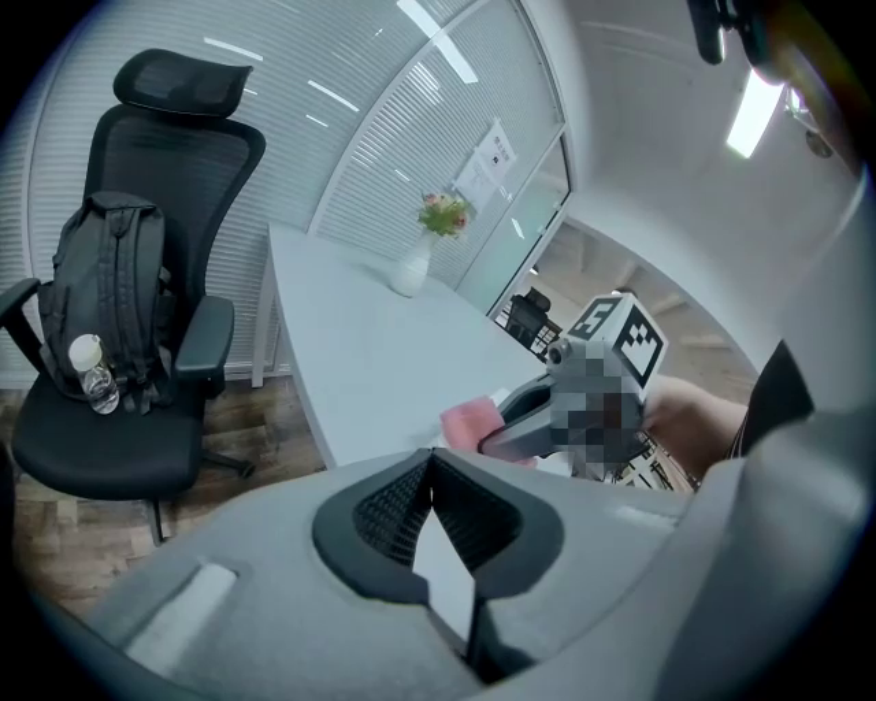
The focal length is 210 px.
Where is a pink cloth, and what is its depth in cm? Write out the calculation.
Pixel: (470, 422)
Opposite edges: (445, 439), (499, 412)
Apparent size = sqrt((499 - 445)**2 + (439 - 412)**2) = 60 px
True size ~ 5.5 cm
Distance = focal length * true size / apparent size = 210 * 5.5 / 60 = 19.2 cm
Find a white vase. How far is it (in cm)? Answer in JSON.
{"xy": [408, 275], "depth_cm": 57.2}
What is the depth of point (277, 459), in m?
0.668
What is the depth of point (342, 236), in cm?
76.3
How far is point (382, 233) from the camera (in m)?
0.878
